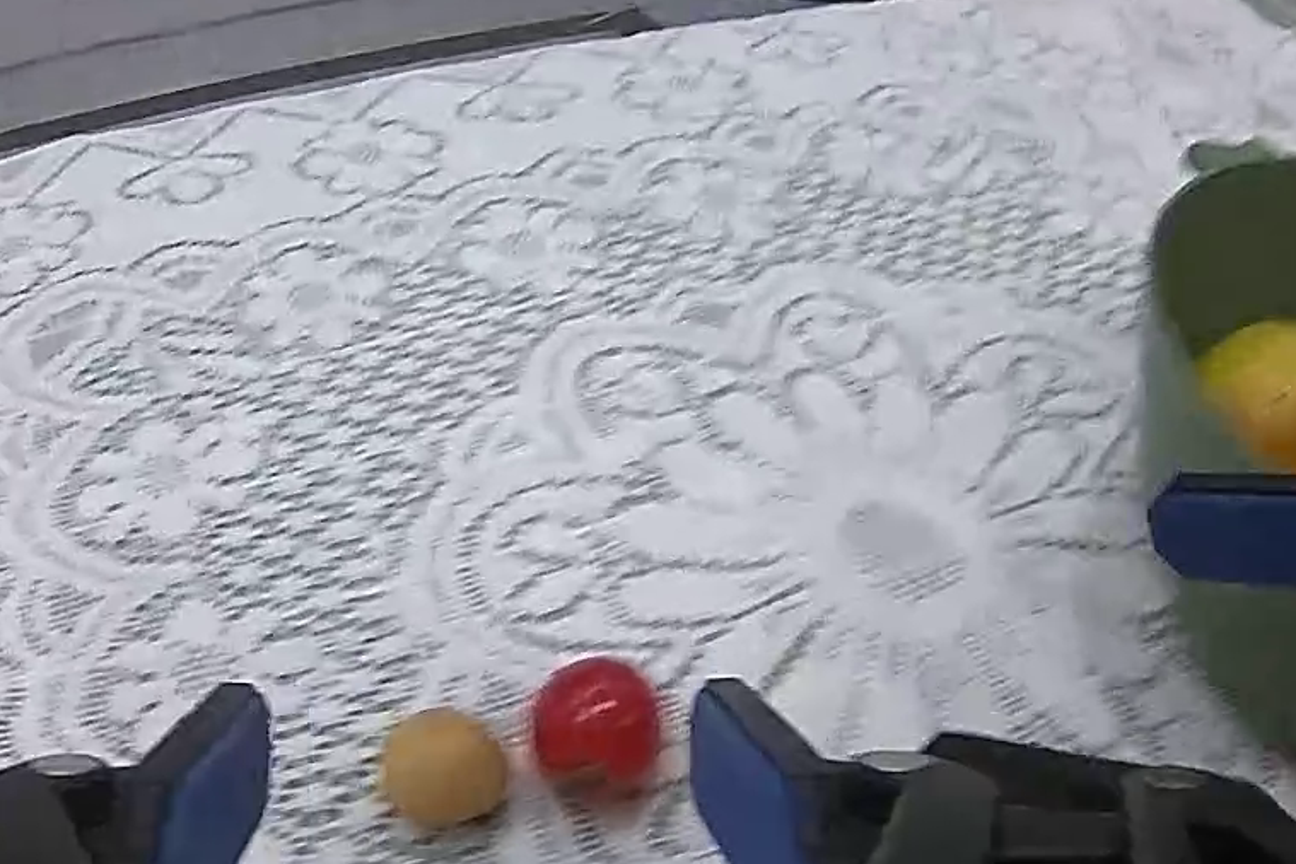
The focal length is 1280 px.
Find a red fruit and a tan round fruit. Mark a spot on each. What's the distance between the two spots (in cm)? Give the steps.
Red fruit: at (589, 718), depth ≈ 25.8 cm
Tan round fruit: at (437, 772), depth ≈ 25.3 cm
Difference in the image plane ≈ 3.3 cm
Depth difference = 25.8 - 25.3 = 0.5 cm
Straight-line distance = √(difference in the image plane² + depth difference²) = √(3.3² + 0.5²) = 3.3 cm
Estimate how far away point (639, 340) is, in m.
0.40
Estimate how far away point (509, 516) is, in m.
0.34
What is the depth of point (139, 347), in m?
0.41
